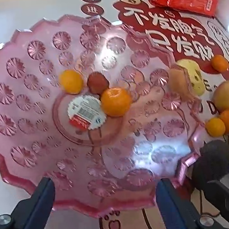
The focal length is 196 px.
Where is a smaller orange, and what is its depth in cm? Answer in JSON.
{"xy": [72, 80], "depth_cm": 26.7}
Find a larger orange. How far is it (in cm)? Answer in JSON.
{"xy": [116, 102], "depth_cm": 24.4}
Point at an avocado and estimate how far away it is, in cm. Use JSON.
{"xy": [214, 160], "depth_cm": 23.3}
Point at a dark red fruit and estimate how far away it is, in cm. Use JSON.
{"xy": [97, 81], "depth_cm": 27.5}
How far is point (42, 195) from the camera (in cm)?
9.8
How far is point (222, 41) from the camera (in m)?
0.50
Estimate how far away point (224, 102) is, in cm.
31.0
